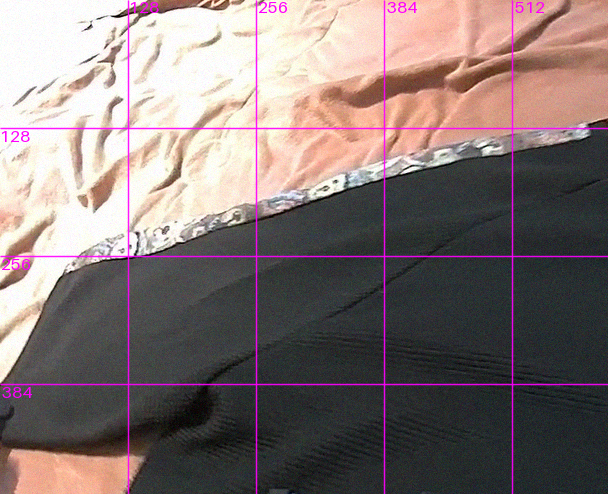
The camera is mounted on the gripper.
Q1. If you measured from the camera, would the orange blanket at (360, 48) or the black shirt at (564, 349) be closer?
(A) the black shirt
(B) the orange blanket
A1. (A)

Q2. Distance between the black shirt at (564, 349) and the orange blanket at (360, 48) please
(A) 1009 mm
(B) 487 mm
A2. (B)

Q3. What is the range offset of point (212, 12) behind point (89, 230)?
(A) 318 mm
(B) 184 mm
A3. (A)

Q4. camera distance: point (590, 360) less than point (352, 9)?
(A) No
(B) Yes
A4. (B)

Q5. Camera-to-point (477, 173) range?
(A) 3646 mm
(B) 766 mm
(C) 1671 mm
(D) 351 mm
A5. (D)

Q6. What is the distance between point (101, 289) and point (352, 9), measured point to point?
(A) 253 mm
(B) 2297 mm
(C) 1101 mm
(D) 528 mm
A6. (D)

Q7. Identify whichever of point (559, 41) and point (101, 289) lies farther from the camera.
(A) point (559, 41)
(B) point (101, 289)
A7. (A)

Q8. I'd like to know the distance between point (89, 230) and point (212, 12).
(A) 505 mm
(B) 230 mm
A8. (A)

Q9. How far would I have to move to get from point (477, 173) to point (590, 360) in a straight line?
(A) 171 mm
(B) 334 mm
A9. (A)

